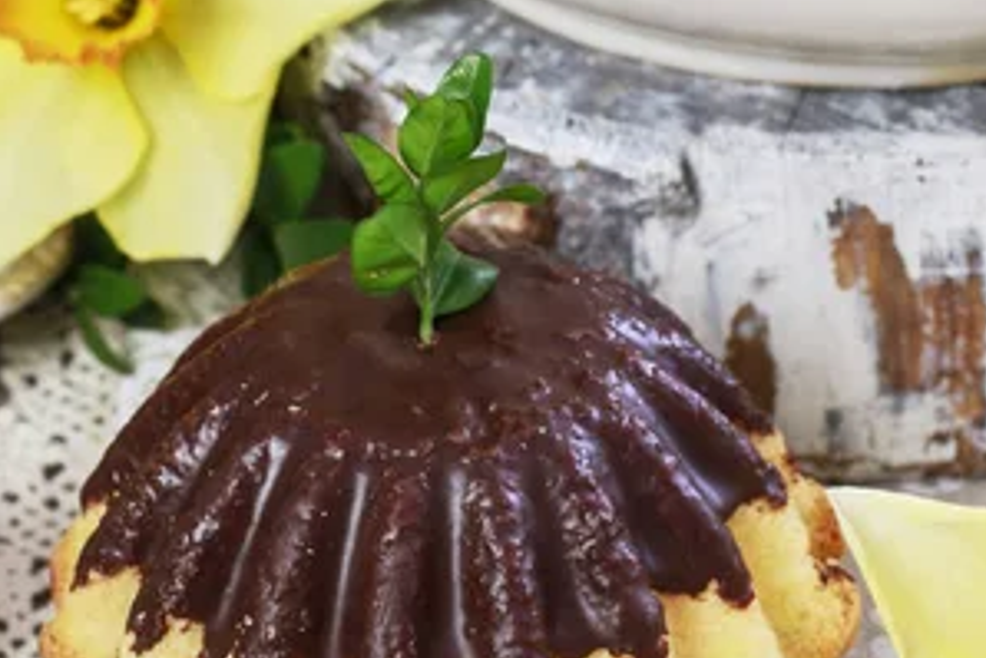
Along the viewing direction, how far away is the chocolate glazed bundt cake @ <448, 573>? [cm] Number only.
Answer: 61.6
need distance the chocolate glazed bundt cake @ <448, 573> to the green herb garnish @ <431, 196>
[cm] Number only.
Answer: 5.7
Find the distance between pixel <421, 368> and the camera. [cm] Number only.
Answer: 62.6
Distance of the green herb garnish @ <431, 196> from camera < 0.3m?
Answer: no
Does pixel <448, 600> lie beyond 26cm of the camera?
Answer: yes
